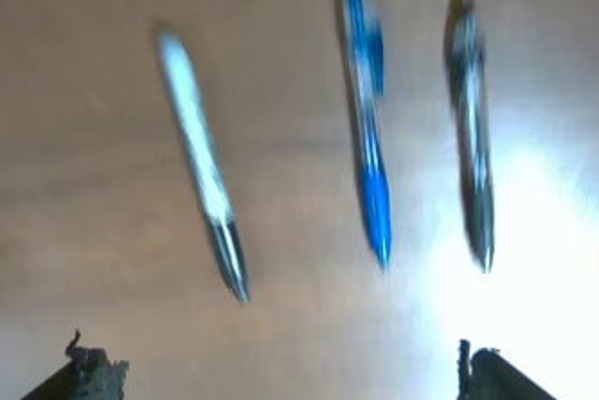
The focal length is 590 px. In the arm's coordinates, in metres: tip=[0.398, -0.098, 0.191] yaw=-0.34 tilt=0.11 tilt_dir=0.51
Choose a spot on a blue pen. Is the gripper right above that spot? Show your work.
Blue pen: at (362, 27)
Spot straight below the gripper: (265, 99)
Gap right in the picture ≈ 0.044 m
Gap up in the picture ≈ 0.034 m
Picture right, in the arm's axes = (cos(yaw), sin(yaw)) = (cos(-0.34), sin(-0.34)) = (0.943, -0.333)
Picture up, in the arm's axes = (-sin(yaw), cos(yaw)) = (0.333, 0.943)
Move = gap right × picture right + gap up × picture up = 0.044 × (0.943, -0.333) + 0.034 × (0.333, 0.943) = (0.053, 0.017) m
Goal = tip + move = (0.398, -0.098) + (0.053, 0.017) = (0.451, -0.081) m
Distance to move = √(0.053² + 0.017²) = 0.056 m
Lined up (within 0.02 m)? 0.056 ≥ 0.02, so no
